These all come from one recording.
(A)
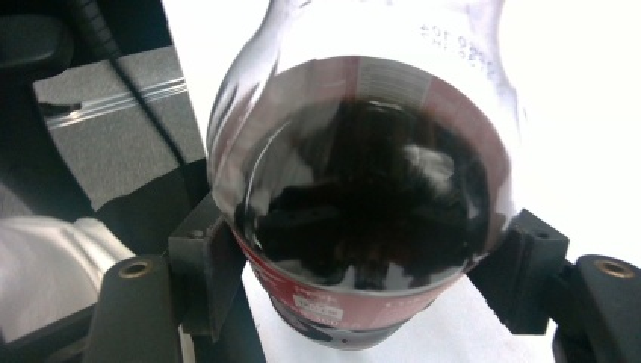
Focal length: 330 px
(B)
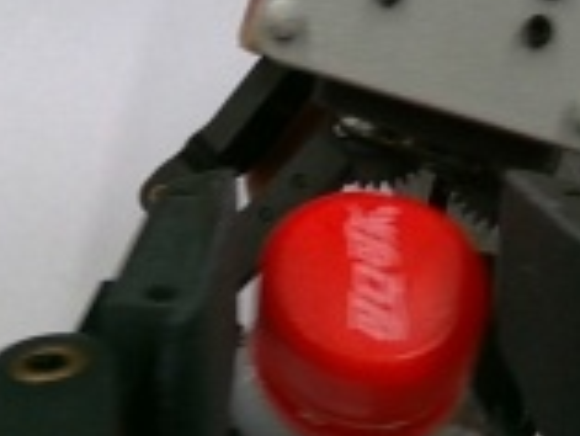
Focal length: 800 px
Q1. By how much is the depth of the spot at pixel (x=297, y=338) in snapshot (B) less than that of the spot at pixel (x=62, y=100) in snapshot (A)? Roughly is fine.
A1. 128 cm

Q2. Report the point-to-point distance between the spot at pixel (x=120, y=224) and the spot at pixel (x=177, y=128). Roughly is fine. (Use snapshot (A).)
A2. ~100 cm

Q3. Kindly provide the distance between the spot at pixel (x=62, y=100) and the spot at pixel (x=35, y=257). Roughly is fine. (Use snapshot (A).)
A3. ~152 cm

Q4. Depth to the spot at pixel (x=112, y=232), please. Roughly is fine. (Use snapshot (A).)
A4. ~33 cm

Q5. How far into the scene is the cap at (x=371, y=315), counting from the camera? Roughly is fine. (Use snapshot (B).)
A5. ~9 cm

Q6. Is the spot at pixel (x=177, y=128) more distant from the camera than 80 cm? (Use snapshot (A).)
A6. yep

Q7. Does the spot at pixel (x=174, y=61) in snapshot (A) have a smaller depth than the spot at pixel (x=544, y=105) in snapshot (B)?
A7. nope

